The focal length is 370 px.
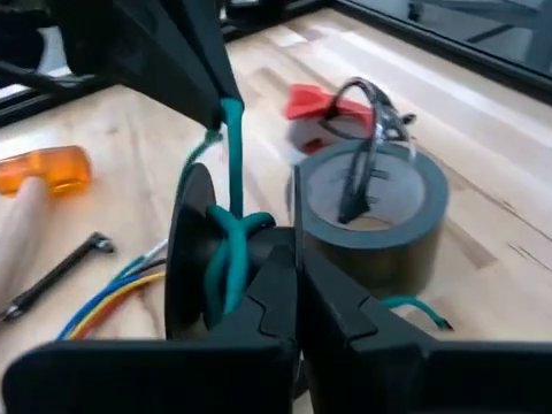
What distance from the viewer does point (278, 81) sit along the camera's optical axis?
1.735ft

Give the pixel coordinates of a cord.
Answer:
[221,216]

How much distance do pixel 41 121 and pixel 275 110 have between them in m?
0.386

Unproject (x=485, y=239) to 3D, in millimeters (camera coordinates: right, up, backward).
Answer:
(161, -25, -293)

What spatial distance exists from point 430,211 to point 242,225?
146mm

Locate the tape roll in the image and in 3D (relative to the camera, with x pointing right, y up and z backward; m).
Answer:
[369, 219], at (0.058, -0.007, -0.234)

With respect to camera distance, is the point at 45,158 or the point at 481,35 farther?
the point at 481,35

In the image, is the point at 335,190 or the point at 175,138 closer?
the point at 335,190

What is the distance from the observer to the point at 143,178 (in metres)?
0.421

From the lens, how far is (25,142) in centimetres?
53.3

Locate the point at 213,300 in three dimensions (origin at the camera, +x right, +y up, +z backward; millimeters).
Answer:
(-20, -29, -116)

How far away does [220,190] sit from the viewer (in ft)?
1.258

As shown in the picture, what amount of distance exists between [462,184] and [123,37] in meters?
0.301

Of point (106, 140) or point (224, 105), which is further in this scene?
point (106, 140)

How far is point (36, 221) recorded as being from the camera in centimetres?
37.4

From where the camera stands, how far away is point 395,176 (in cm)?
25.2

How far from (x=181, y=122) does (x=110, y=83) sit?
21.6cm

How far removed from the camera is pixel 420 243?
0.221 metres

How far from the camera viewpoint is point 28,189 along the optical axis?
384 mm
